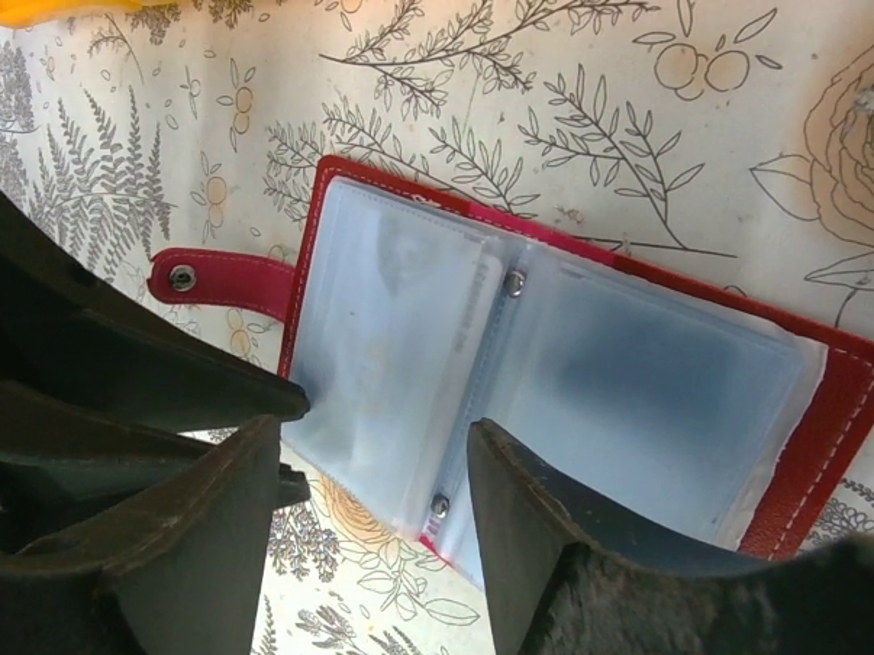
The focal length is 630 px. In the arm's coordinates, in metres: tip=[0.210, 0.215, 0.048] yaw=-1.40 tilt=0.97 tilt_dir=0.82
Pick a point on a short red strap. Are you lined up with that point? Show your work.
Short red strap: at (222, 278)
Going straight down, the gripper lands at: (452, 406)
Gap right in the image ~ -0.091 m
Gap up in the image ~ 0.033 m
Image right, in the arm's axes = (cos(yaw), sin(yaw)) = (cos(-1.40), sin(-1.40)) = (0.170, -0.985)
Image up, in the arm's axes = (-sin(yaw), cos(yaw)) = (0.985, 0.170)
Move = gap right * image right + gap up * image up = -0.091 * (0.170, -0.985) + 0.033 * (0.985, 0.170) = (0.017, 0.095) m
New position = tip + move = (0.210, 0.215) + (0.017, 0.095) = (0.227, 0.310) m
Length of the move = sqrt(0.017**2 + 0.095**2) = 0.097 m
Lined up (within 0.02 m)? 0.097 >= 0.02, so no
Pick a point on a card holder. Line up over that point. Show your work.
Card holder: at (700, 402)
Going straight down, the gripper lands at: (452, 406)
Gap right in the image ~ 0.062 m
Gap up in the image ~ 0.010 m
Image right, in the arm's axes = (cos(yaw), sin(yaw)) = (cos(-1.40), sin(-1.40)) = (0.170, -0.985)
Image up, in the arm's axes = (-sin(yaw), cos(yaw)) = (0.985, 0.170)
Move = gap right * image right + gap up * image up = 0.062 * (0.170, -0.985) + 0.010 * (0.985, 0.170) = (0.020, -0.059) m
New position = tip + move = (0.210, 0.215) + (0.020, -0.059) = (0.230, 0.156) m
Length of the move = sqrt(0.020**2 + (-0.059)**2) = 0.062 m
Lined up before moving (within 0.02 m)? 0.062 >= 0.02, so no
